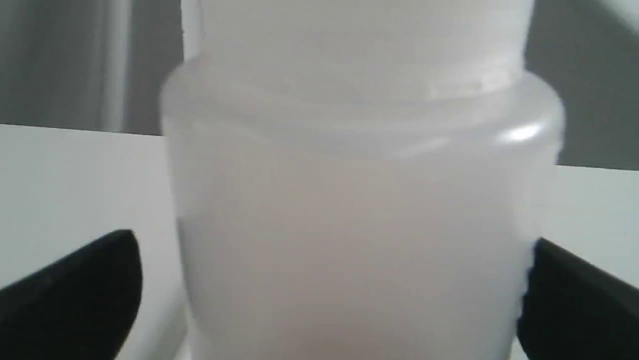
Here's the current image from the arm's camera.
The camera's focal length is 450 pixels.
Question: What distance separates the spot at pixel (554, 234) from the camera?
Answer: It's 317 mm away.

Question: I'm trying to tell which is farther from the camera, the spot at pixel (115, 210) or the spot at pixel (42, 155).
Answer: Looks like the spot at pixel (42, 155).

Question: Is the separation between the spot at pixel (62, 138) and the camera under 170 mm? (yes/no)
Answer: no

